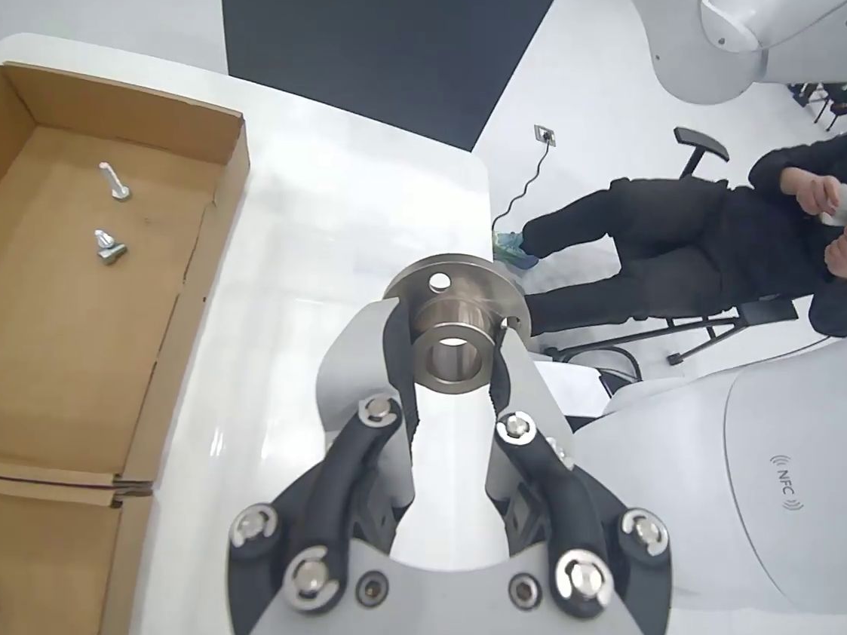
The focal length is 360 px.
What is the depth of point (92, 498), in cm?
19.2
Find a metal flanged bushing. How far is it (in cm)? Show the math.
Location: (459, 301)
Edges: (412, 338), (522, 297)
Span in pixels = √((522 - 412)² + (338 - 297)²) = 117 px
True span ≈ 4.0 cm
Depth = focal length × true span / span in pixels = 360 × 4.0 / 117 = 12.3 cm
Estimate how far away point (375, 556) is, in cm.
6.3
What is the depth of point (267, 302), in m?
0.337
